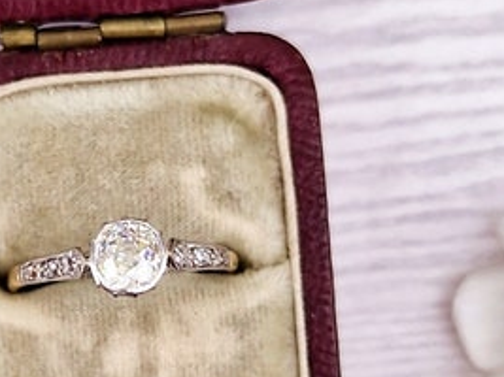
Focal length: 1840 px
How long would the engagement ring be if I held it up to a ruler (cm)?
2.0 cm
